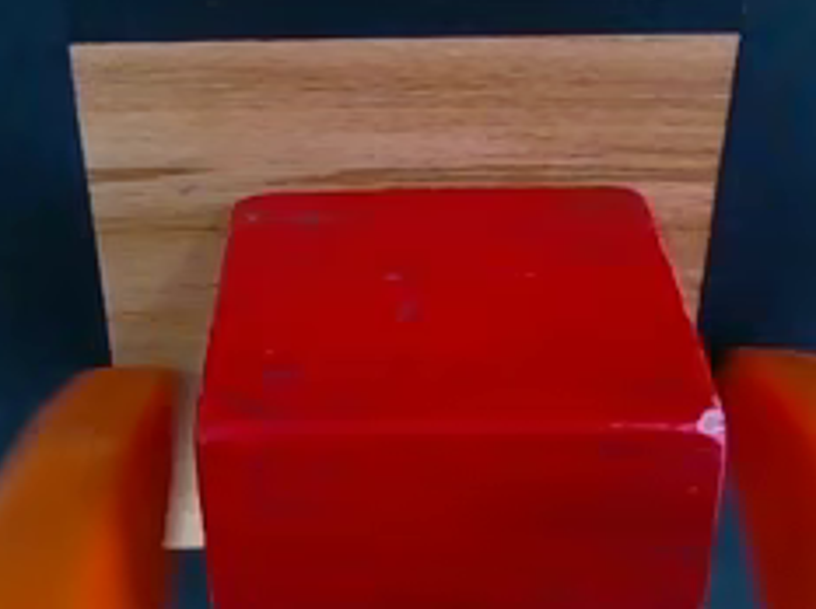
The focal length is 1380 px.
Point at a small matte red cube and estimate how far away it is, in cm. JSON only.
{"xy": [457, 463], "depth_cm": 10.3}
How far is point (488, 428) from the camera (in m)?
0.102
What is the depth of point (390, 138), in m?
0.133
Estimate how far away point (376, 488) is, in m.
0.104
